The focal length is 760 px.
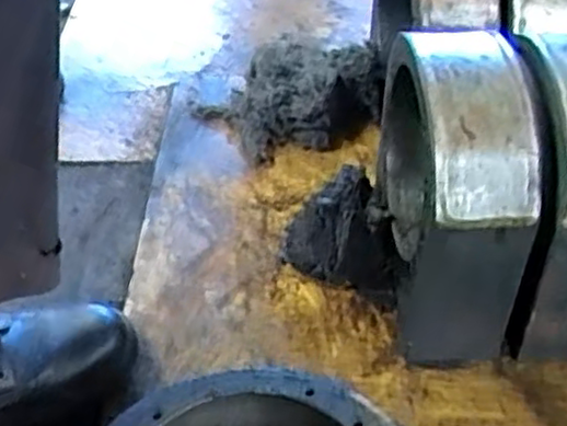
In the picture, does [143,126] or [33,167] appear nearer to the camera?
[33,167]

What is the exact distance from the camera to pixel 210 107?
97.4cm

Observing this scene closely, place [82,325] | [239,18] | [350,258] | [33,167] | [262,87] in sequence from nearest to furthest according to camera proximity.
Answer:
[33,167] < [82,325] < [350,258] < [262,87] < [239,18]

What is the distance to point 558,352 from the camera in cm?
68.5

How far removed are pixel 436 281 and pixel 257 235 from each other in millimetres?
232

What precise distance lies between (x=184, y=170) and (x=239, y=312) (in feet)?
0.733

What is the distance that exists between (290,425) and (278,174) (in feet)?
1.216

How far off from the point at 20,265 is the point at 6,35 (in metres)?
0.227

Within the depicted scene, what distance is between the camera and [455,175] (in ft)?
1.846

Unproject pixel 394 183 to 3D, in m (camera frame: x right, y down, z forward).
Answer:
(0.108, -0.029, 0.745)

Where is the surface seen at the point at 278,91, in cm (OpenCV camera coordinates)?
(-0.6, -14.6, 91.3)

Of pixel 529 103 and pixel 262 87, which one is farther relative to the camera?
pixel 262 87

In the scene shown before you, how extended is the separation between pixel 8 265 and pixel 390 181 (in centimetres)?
36.3

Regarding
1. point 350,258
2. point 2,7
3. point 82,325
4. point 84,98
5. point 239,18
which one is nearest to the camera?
point 2,7

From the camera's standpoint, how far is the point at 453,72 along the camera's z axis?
0.602 meters

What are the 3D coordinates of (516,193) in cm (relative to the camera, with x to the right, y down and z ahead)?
(17.0, -1.5, 56.3)

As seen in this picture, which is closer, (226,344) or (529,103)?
(529,103)

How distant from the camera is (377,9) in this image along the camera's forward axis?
0.917 m

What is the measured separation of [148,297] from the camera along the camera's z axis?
29.32 inches

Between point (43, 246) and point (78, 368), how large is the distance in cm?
11.7

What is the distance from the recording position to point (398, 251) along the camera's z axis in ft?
2.437

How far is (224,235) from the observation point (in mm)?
804

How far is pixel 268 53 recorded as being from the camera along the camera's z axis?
0.949 metres
